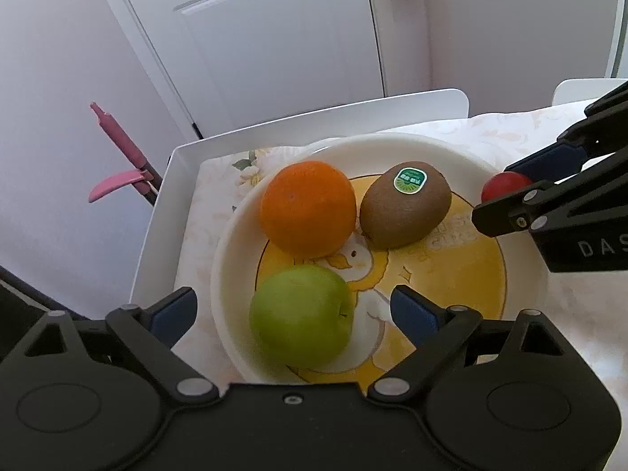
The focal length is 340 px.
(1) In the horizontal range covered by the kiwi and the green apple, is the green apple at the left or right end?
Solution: left
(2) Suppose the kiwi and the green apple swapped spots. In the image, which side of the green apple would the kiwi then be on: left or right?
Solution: left
